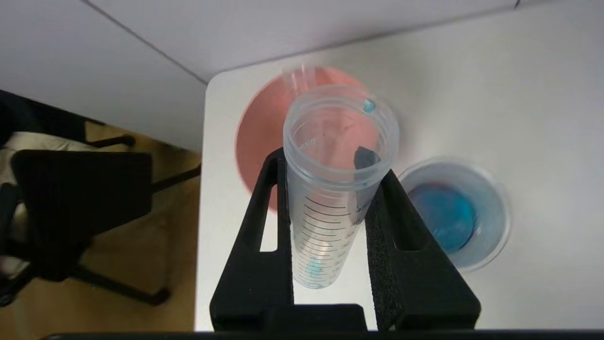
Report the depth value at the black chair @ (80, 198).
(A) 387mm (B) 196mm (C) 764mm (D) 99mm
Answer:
C
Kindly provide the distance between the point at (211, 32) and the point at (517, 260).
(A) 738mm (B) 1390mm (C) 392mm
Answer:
C
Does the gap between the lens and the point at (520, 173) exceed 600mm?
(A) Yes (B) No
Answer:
B
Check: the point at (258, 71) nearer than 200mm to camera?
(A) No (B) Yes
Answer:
A
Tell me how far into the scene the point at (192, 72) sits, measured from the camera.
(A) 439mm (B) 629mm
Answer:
A
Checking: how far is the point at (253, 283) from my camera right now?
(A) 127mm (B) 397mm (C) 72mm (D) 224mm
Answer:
C
